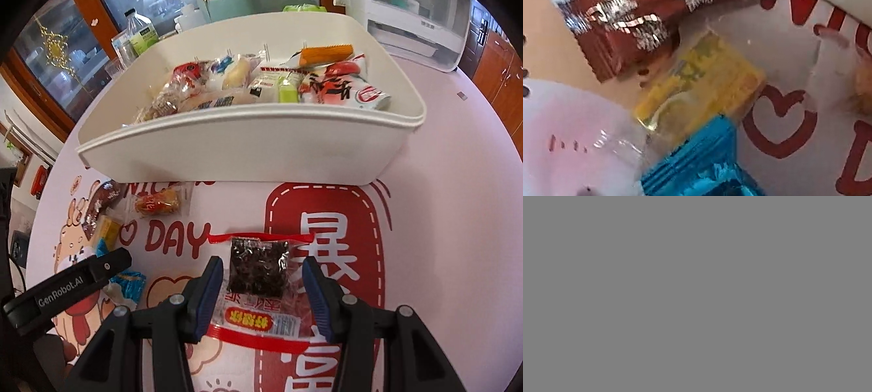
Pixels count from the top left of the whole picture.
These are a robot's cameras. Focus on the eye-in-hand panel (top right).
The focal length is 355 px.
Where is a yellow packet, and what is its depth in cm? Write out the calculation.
Pixel: (706, 76)
Edges: (655, 139), (741, 55)
Span in pixels = sqrt((741 - 655)^2 + (139 - 55)^2) = 120 px
Physical span: about 4.0 cm
Distance from the camera = focal length * physical span / span in pixels = 355 * 4.0 / 120 = 11.8 cm
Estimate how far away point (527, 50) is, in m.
0.13
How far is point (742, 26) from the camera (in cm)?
14.0
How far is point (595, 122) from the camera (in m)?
0.13
